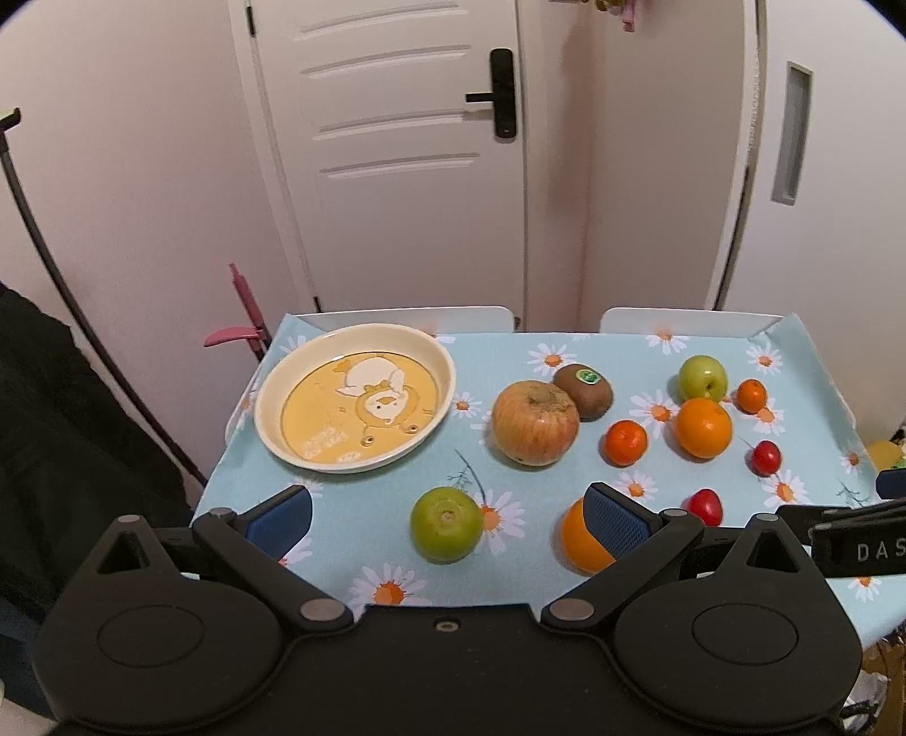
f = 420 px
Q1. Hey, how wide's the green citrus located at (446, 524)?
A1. about 53 millimeters

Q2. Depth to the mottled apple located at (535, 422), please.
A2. about 319 millimeters

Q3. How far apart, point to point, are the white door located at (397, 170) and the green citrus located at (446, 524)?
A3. about 1185 millimeters

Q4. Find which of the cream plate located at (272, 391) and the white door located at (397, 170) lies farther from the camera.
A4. the white door

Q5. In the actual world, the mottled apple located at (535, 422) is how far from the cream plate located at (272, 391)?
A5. about 274 millimeters

